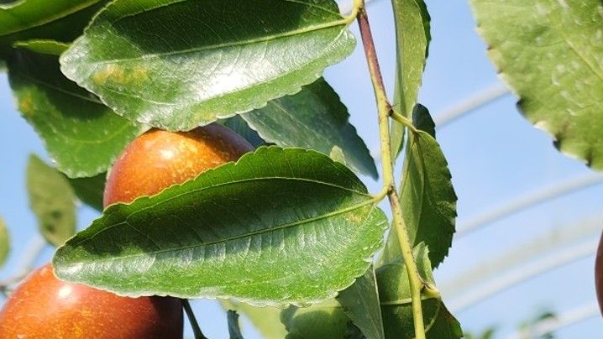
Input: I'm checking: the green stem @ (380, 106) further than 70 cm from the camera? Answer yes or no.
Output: no
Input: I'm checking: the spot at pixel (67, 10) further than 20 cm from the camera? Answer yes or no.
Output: yes
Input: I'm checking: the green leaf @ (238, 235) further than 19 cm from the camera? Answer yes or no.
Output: yes
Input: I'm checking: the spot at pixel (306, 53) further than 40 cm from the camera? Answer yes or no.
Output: no
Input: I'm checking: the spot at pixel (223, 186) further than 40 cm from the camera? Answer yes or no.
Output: no
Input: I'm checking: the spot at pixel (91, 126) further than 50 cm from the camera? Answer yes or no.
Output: no
